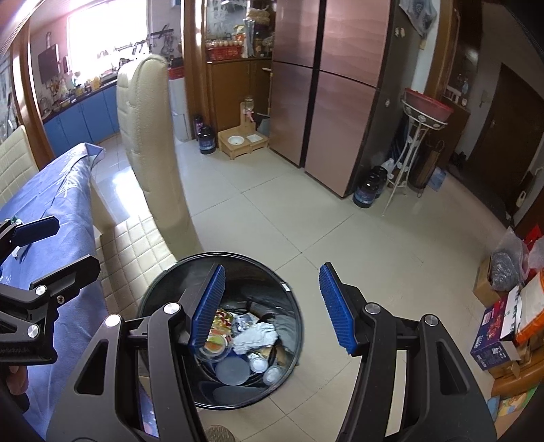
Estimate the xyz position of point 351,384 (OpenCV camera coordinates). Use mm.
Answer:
(352, 725, 653)

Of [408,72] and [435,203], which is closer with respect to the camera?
[408,72]

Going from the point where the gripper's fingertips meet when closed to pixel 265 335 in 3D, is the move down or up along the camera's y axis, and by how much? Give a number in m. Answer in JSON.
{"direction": "down", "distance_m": 0.193}

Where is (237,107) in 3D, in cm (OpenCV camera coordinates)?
(-29.4, -95.4, 162.0)

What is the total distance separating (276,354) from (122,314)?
411 millimetres

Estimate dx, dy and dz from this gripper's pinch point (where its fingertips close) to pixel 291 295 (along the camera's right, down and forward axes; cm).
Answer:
(2.6, 6.3, 12.9)

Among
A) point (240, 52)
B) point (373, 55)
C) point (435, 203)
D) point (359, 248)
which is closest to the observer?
point (373, 55)

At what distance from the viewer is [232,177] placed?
1507mm

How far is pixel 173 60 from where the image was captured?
1.313m

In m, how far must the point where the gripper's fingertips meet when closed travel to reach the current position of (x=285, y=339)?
0.284

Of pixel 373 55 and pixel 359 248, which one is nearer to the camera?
pixel 373 55

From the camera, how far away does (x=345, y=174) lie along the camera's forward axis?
1257 millimetres

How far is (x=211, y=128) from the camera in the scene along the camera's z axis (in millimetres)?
1665

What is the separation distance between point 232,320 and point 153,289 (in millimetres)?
190

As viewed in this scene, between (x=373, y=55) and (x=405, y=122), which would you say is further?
(x=405, y=122)

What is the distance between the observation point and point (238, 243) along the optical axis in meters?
1.132

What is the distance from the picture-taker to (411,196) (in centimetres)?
150.7

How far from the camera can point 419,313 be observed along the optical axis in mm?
854

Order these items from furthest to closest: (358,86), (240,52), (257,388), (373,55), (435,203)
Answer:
(435,203) → (240,52) → (358,86) → (373,55) → (257,388)

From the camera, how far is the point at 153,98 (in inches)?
7.39

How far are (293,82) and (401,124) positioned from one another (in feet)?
2.838

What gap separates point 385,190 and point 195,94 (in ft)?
6.098

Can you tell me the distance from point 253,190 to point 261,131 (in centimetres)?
73.9

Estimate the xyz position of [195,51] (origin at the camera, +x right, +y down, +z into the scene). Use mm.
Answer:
(-633, -1393, 1252)

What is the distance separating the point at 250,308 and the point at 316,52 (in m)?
1.313

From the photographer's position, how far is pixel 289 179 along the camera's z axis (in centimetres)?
151.5

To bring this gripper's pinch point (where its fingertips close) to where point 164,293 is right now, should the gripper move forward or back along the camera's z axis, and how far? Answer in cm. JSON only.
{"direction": "forward", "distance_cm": 13.8}
